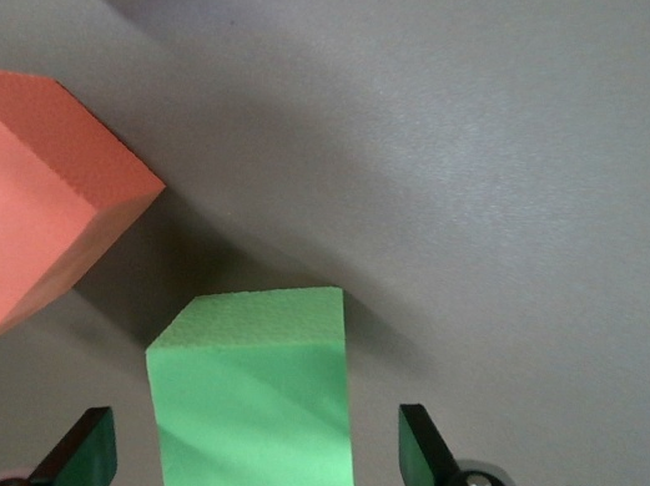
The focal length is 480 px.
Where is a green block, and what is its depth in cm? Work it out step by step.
Position in the image: (246, 370)
Edge pixels: (155, 413), (346, 402)
Size in the image = √((346 − 155)² + (413 − 402)²) = 191 px
Physical size ≈ 5.8 cm
Distance from the camera = focal length × physical size ÷ size in the image = 480 × 5.8 ÷ 191 = 14.6 cm
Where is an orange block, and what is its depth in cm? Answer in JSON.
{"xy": [14, 187], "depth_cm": 13.2}
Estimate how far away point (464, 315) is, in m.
0.194
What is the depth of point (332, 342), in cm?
13.9
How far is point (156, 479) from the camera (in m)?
0.221
